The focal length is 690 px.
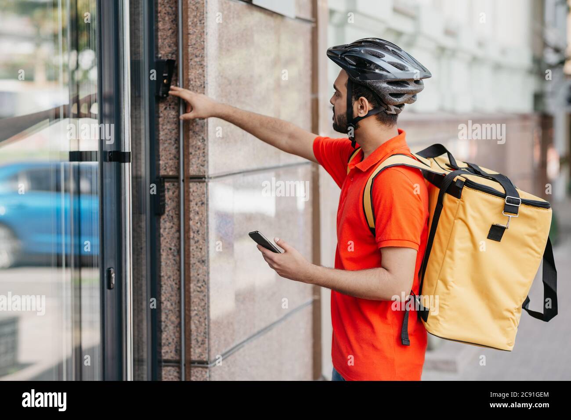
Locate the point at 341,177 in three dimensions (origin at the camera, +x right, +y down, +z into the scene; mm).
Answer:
(268, -155, 3338)

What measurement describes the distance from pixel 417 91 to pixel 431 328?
3.17ft

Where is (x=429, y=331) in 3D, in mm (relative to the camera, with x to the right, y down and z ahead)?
(567, 477, 2725)

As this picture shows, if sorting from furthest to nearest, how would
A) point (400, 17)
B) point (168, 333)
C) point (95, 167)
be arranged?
1. point (400, 17)
2. point (168, 333)
3. point (95, 167)

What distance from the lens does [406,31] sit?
802 centimetres

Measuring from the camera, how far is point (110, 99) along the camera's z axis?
10.7 feet

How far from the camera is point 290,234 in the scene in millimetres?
4773

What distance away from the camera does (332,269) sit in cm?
260

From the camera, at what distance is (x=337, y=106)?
2.87 meters

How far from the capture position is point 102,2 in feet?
10.4

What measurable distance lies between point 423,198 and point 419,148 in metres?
5.29

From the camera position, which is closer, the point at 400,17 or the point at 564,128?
the point at 400,17

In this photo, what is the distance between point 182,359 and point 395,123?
175 centimetres

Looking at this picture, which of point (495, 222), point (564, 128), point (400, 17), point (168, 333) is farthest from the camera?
point (564, 128)

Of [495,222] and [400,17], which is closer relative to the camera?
[495,222]

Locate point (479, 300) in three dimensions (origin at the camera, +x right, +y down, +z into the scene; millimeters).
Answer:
(758, 355, 2711)

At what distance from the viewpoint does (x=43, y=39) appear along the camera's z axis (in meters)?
2.81

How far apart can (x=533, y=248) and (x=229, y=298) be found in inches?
70.8

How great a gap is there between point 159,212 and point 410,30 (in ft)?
17.8

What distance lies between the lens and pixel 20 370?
2.78 m

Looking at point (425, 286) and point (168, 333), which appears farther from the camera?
point (168, 333)

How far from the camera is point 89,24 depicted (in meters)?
3.09
